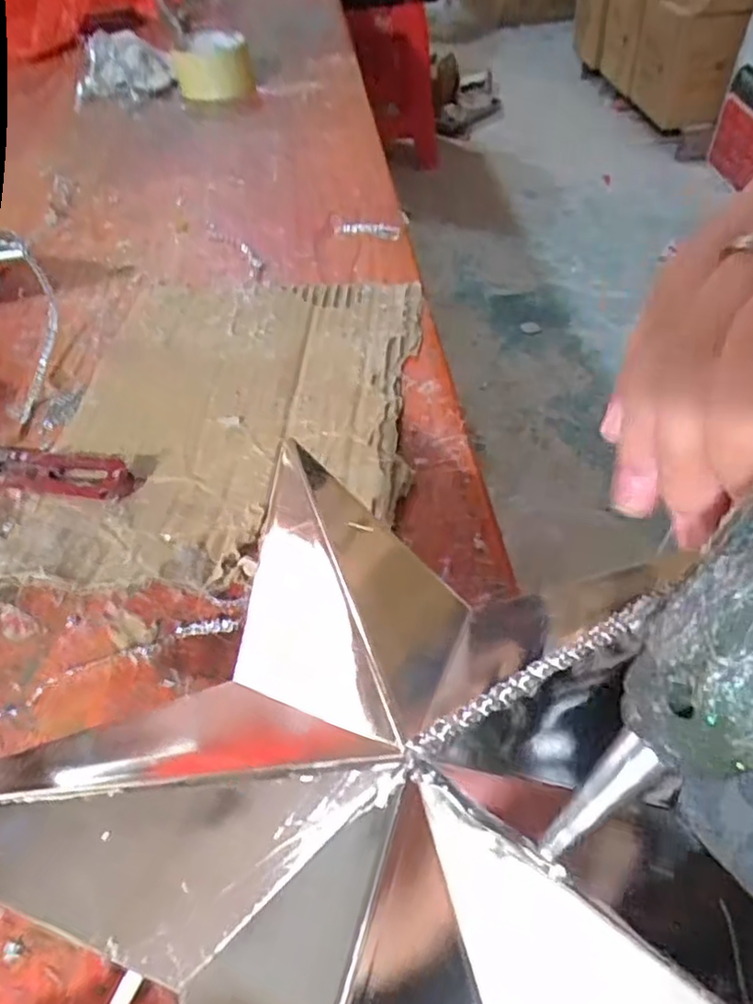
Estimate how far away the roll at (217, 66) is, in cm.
72.1
